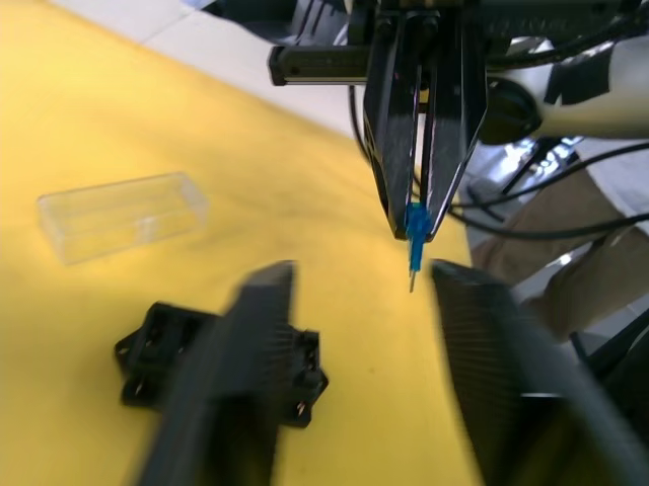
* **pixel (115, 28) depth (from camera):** 0.45 metres.
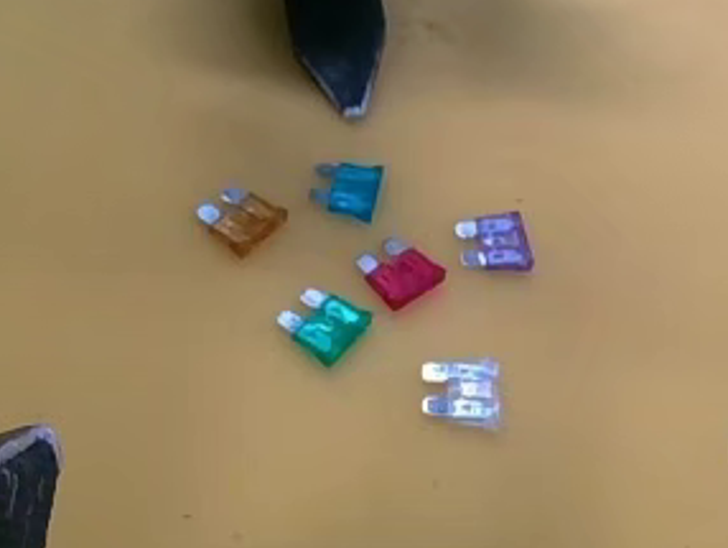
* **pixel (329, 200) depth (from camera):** 0.27 metres.
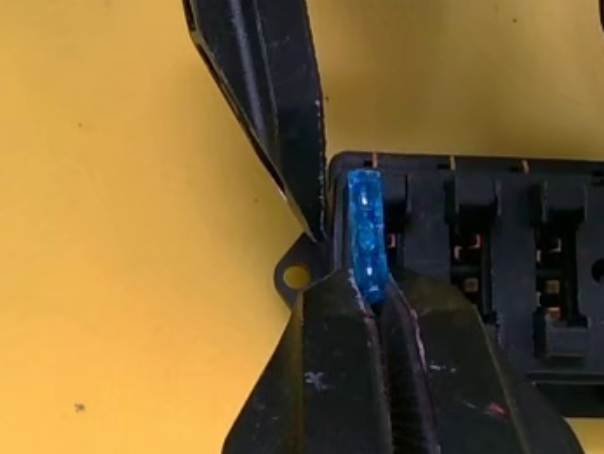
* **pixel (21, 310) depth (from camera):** 0.14 metres.
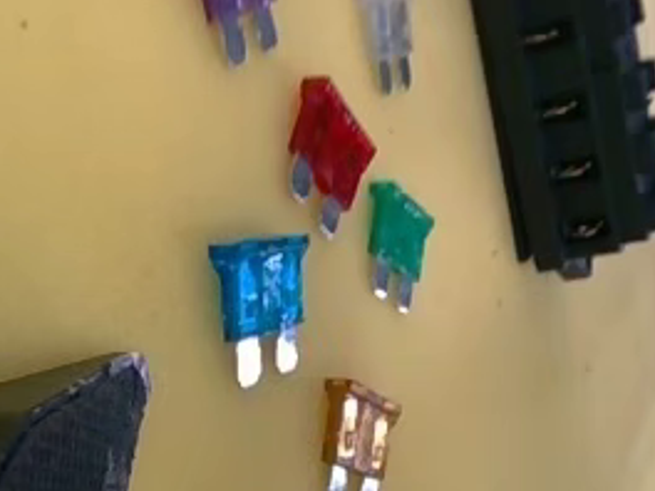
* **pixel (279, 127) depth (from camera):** 0.15 metres.
